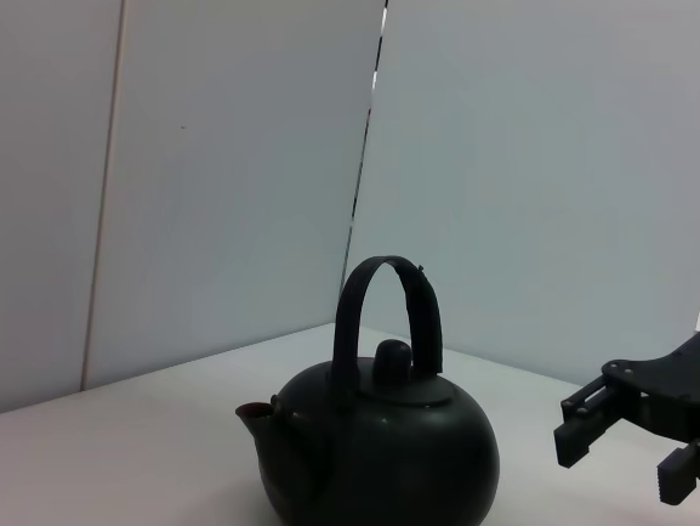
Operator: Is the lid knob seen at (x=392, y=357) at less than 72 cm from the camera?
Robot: yep
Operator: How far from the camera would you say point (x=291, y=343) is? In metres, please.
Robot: 0.792
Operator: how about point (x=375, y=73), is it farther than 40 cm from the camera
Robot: yep
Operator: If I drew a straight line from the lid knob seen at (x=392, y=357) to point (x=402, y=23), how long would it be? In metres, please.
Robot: 0.578
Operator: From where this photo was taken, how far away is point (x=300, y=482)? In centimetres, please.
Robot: 36.9
